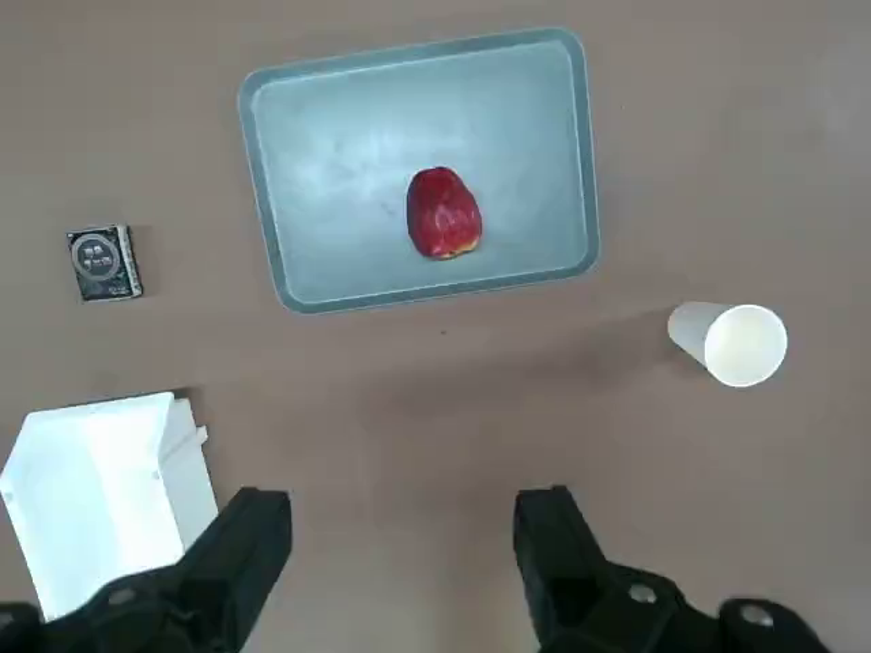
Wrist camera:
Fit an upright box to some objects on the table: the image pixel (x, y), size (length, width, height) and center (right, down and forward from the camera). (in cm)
- white paper cup: [741, 346]; [7.7, 7.6, 10.1]; [28.9, 0.9, 53.6] cm

